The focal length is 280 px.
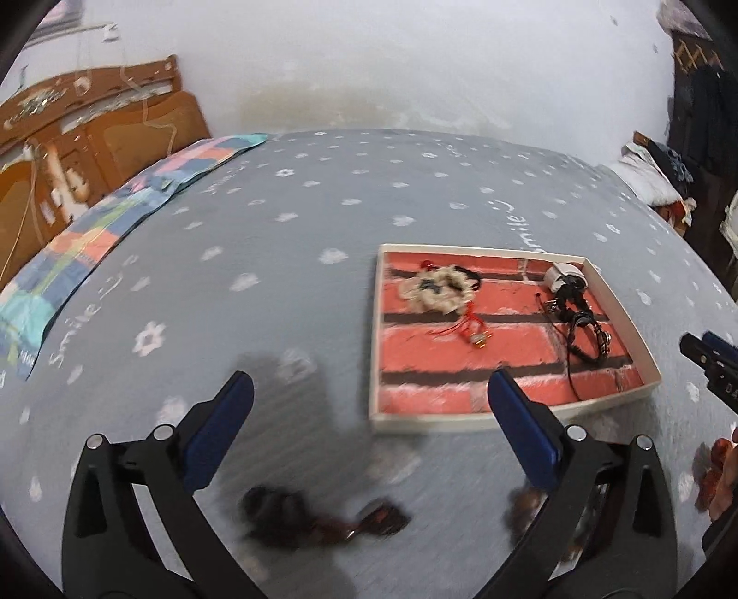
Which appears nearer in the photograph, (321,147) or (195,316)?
(195,316)

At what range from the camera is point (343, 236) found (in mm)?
451

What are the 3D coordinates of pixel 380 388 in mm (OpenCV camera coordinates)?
(11, 85, 246)

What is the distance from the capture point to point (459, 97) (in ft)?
3.57

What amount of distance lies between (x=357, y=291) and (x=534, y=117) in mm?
1464

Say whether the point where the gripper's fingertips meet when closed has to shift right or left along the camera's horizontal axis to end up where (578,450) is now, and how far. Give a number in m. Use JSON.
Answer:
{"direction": "right", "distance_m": 0.058}

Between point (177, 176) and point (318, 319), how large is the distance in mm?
727

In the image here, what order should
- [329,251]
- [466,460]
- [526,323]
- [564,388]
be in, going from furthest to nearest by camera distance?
1. [329,251]
2. [526,323]
3. [564,388]
4. [466,460]

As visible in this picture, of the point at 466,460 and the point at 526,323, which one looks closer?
the point at 466,460

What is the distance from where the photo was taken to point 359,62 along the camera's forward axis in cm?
100.9

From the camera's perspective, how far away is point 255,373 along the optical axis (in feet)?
0.84

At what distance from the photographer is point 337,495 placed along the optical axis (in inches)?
6.79

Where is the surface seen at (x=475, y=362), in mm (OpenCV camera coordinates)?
(106, 67, 263)

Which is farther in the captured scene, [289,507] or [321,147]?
[321,147]

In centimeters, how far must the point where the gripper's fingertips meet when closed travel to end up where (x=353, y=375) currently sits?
13.6

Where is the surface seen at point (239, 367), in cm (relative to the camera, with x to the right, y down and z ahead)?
(-13.0, 7.4, 25.9)

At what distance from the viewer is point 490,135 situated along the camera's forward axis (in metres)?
1.20

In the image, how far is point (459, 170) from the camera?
2.405ft

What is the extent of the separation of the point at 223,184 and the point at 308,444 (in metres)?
0.77

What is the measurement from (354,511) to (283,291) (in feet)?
0.87

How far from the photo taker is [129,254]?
1.440 ft

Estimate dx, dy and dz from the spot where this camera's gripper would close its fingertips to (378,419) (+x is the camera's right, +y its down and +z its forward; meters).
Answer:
(0.008, 0.056, 0.061)

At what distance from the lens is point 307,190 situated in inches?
24.23

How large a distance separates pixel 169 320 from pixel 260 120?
1337mm

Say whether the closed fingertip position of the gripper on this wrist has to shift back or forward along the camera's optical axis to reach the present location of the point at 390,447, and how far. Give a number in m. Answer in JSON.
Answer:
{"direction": "forward", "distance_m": 0.073}

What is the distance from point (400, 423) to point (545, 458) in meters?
0.15

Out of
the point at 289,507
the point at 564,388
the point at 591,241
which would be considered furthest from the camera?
the point at 591,241
